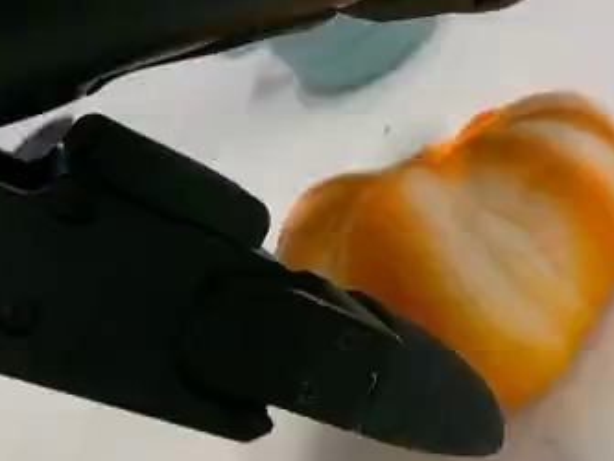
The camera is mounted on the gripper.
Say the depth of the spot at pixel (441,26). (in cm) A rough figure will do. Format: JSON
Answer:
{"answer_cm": 31}
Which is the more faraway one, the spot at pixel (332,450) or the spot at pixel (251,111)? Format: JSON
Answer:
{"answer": "spot at pixel (251,111)"}
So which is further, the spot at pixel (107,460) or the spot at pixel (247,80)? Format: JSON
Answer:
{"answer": "spot at pixel (247,80)"}
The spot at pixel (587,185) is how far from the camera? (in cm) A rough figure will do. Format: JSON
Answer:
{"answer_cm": 16}
